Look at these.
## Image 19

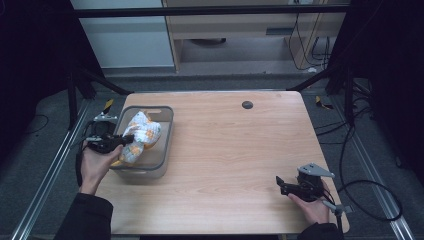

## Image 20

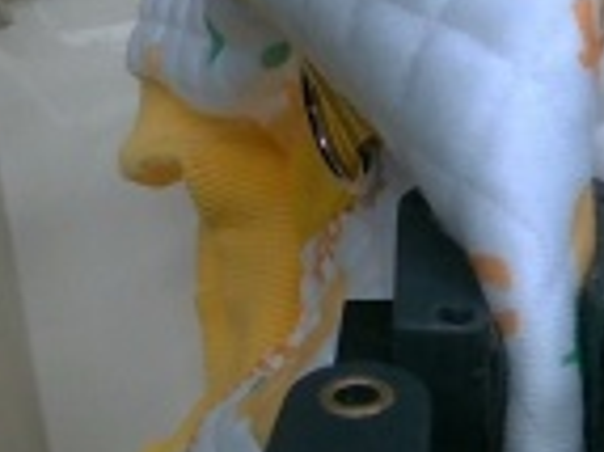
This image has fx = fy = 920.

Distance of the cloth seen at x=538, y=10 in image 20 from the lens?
8.7 centimetres
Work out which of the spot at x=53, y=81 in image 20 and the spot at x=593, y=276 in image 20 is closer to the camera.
The spot at x=593, y=276 in image 20
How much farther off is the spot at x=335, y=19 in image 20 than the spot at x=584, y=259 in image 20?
2.0 centimetres
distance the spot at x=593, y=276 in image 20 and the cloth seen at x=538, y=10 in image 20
2.6 centimetres
